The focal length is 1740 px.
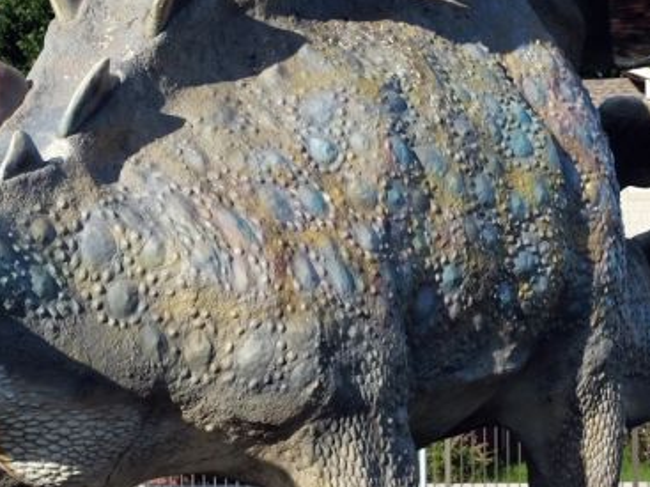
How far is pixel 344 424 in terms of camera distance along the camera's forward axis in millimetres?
5656

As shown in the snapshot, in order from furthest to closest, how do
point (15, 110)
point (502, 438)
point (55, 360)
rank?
point (502, 438)
point (15, 110)
point (55, 360)

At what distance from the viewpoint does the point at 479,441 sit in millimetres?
21306

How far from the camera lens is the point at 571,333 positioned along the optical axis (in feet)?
22.4

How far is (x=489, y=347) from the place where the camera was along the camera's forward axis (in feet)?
21.0

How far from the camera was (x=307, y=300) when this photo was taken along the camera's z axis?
5.53 m

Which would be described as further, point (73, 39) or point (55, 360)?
point (73, 39)

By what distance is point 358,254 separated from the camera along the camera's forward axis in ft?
18.7

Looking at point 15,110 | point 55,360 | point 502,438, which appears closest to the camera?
point 55,360

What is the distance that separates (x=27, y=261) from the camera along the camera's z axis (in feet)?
16.2

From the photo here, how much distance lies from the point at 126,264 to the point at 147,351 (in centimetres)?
27

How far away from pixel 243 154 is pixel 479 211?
1032 millimetres

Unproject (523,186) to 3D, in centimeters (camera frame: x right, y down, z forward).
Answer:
(74, -21, 648)

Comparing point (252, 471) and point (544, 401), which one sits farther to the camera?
point (544, 401)

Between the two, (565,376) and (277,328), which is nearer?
(277,328)

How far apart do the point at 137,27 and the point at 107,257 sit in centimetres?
99

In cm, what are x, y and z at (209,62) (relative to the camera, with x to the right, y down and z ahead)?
(-38, -59, 577)

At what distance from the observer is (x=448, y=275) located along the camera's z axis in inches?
240

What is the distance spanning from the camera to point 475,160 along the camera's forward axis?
248 inches

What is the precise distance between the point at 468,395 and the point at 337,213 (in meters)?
1.16

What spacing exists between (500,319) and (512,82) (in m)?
0.99

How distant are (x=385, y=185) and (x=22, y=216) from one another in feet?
4.68

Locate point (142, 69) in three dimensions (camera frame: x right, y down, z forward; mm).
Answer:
(-579, -552, 5593)
